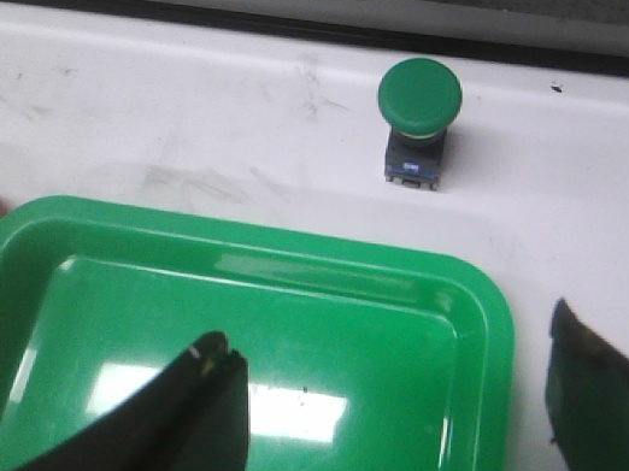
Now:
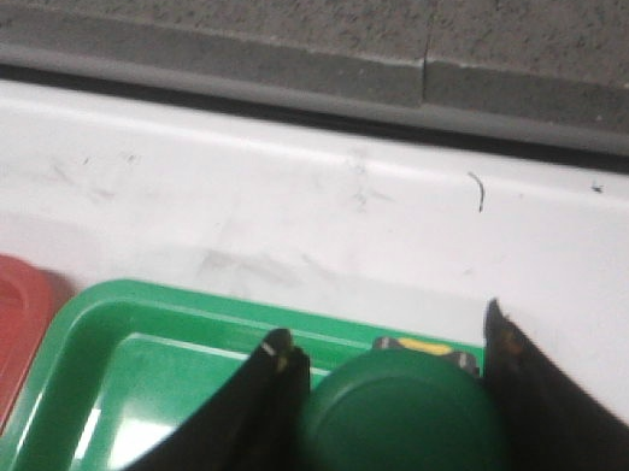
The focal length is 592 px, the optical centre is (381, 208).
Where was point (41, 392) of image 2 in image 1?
out of view
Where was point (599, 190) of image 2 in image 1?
[557, 90]
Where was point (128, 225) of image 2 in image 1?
[64, 143]
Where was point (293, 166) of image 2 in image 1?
[239, 76]
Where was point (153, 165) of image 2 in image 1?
[88, 80]
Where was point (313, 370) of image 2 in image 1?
[266, 280]
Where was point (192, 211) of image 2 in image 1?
[132, 126]
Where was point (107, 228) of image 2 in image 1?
[42, 146]
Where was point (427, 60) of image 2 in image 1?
out of view
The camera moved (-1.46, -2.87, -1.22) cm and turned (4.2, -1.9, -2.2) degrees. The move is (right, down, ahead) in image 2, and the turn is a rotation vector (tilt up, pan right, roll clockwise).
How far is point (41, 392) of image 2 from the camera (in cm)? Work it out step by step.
Same point in image 1: out of view, so can't triangulate
Depth by eye ≈ 29.2 cm
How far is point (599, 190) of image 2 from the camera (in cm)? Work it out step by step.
Same point in image 1: (557, 90)
Lens distortion: small
With the camera's turn undone = (557, 90) rotated by (-4.2, 1.9, 2.2) degrees = (580, 141)
Shift in y = 141 − 190 = -49 px
Pixels from centre = 141 − 208 = -67 px
Depth = (focal length × move down − pixels from centre × move ahead) / shift = (592 × (-2.87) − (-67) × (-1.22)) / (-49) = (-1699.04 − 81.74) / (-49) = -1780.78 / (-49) = 36.3 cm
